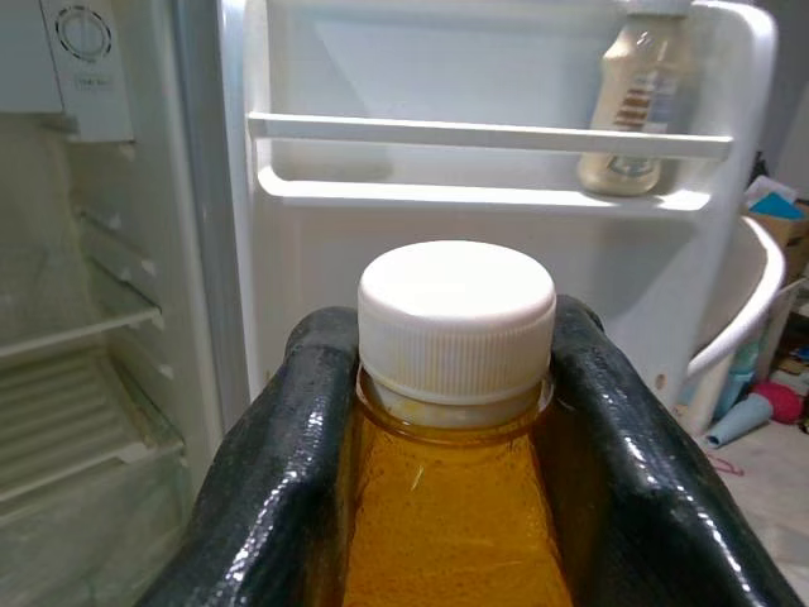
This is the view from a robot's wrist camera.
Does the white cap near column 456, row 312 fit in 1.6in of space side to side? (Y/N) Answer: Y.
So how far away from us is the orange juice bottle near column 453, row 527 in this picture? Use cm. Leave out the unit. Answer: 7.4
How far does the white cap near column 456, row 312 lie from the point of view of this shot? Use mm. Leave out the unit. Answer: 62
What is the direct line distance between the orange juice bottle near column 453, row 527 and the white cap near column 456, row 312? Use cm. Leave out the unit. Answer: 3.4
